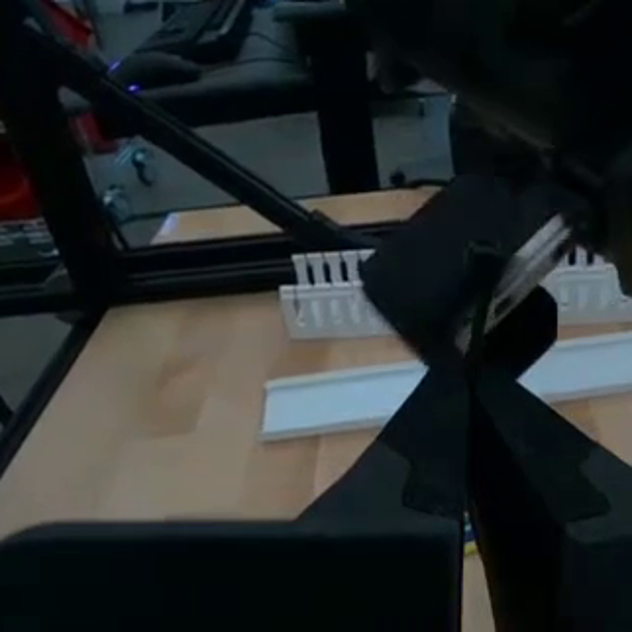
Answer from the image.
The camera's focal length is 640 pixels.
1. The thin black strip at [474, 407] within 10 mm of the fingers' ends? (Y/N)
N
